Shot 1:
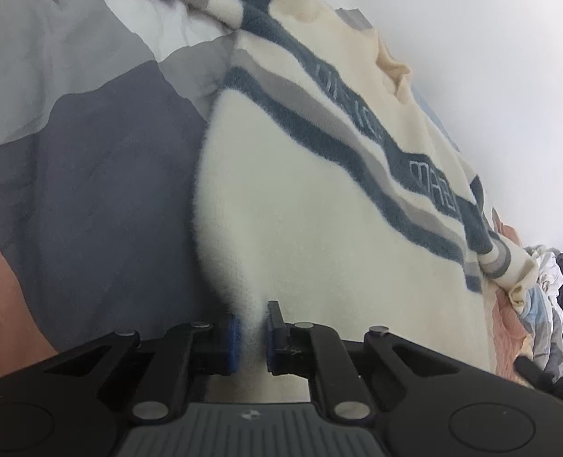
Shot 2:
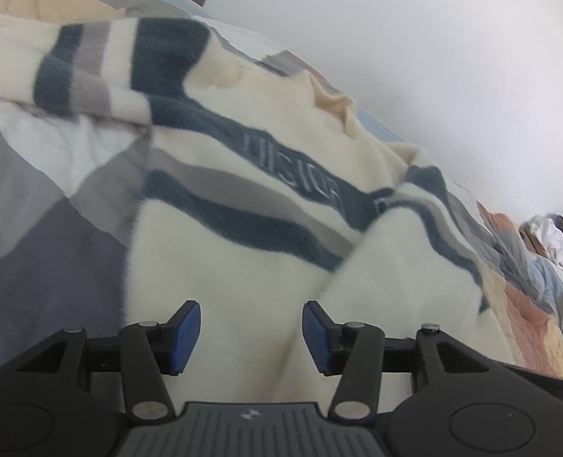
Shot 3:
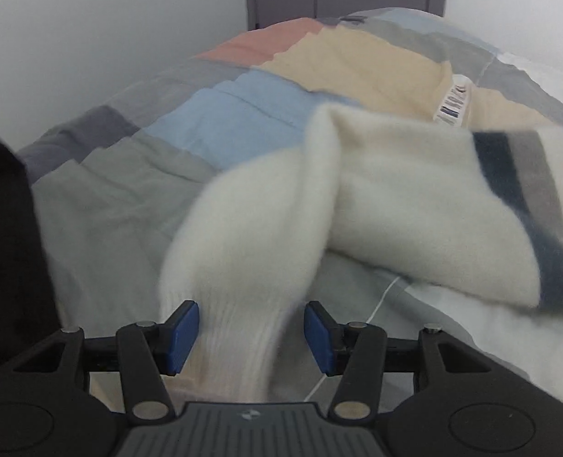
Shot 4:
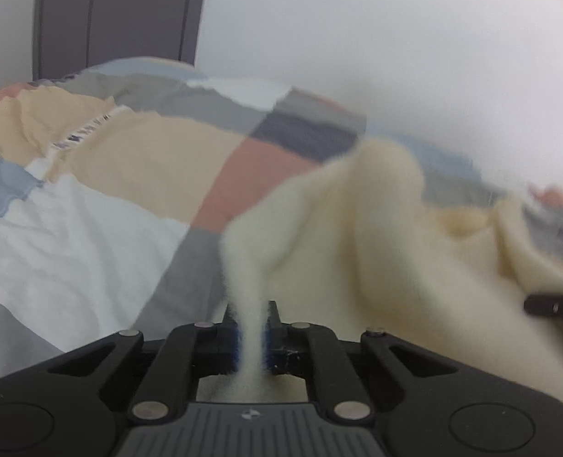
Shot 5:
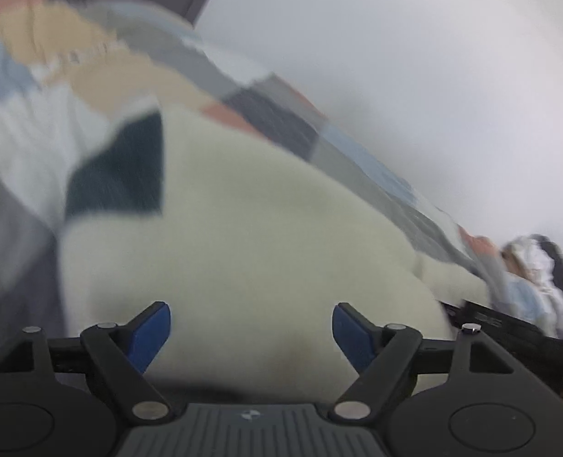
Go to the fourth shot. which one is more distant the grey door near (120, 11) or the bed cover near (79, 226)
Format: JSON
{"result": "grey door"}
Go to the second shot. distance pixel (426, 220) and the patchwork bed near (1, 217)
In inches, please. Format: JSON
{"result_in": 16.7}
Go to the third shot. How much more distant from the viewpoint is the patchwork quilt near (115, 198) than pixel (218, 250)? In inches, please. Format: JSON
{"result_in": 2.8}
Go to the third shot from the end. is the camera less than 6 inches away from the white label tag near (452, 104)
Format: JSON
{"result": false}
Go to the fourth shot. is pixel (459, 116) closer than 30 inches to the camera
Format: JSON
{"result": false}
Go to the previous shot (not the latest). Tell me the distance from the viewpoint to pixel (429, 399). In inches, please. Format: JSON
{"result_in": 2.4}
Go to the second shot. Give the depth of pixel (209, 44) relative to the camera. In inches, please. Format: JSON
{"result_in": 14.6}
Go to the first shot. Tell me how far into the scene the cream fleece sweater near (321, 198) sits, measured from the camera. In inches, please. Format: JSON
{"result_in": 9.2}
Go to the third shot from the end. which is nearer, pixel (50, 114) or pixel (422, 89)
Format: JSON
{"result": "pixel (422, 89)"}
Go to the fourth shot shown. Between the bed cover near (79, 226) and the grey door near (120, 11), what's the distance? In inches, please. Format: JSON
{"result_in": 53.5}
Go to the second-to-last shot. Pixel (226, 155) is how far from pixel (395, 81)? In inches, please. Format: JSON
{"result_in": 36.2}
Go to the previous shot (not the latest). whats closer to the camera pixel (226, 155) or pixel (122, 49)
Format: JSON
{"result": "pixel (226, 155)"}
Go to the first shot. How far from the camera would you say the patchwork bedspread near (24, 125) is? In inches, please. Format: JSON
{"result_in": 5.2}
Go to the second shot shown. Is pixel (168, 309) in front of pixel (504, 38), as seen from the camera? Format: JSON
{"result": true}
